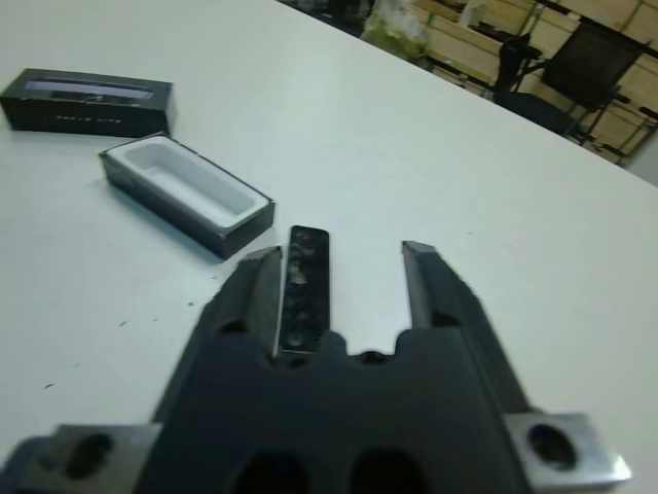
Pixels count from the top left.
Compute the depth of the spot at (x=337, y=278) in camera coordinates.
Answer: approx. 20.9 centimetres
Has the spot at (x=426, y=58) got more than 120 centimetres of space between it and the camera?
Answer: yes
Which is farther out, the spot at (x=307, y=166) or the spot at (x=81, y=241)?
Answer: the spot at (x=307, y=166)
